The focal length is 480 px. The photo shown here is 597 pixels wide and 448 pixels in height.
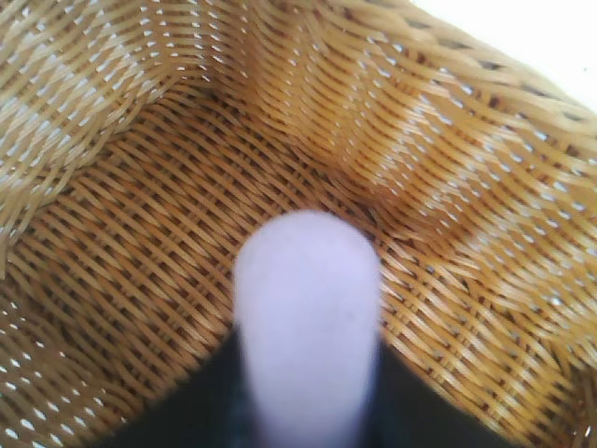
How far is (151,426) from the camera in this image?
0.224 ft
